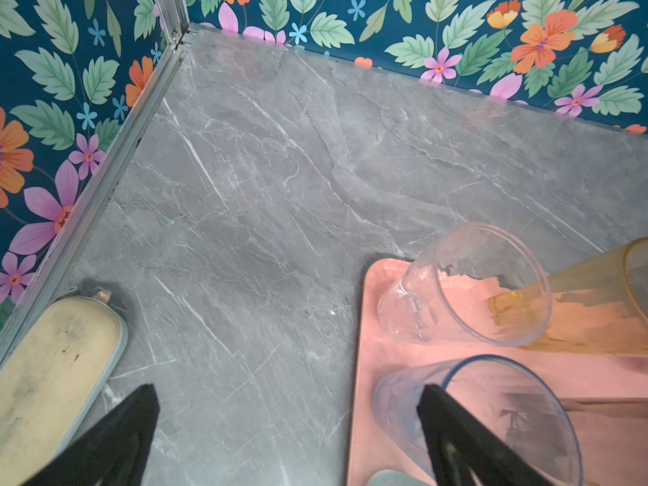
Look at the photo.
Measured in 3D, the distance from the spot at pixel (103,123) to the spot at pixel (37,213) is 14.9cm.
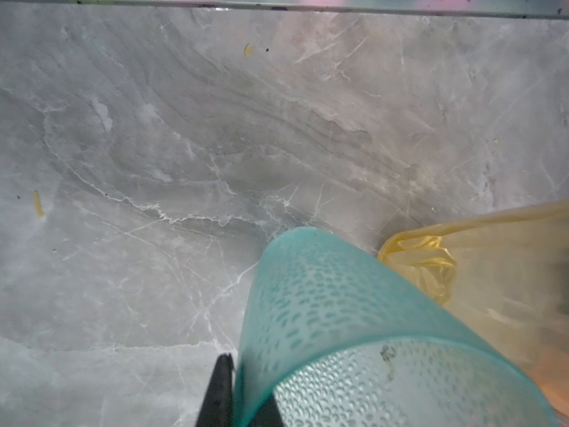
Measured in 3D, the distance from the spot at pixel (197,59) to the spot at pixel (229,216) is 11.1cm.
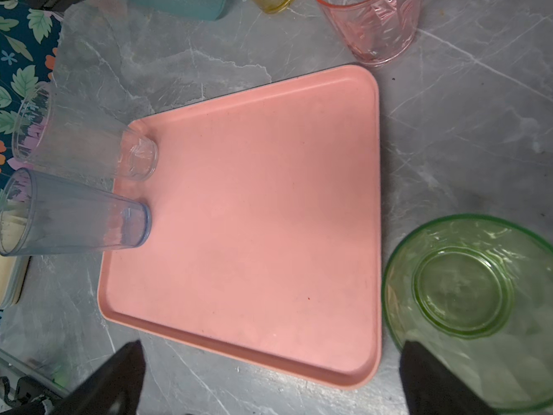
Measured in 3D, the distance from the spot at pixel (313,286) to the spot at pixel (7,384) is 57.6cm.
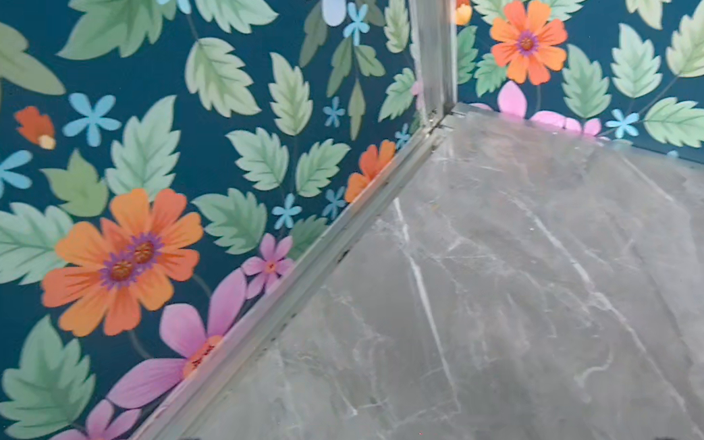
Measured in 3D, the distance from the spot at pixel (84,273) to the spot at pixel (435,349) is 22.9cm.
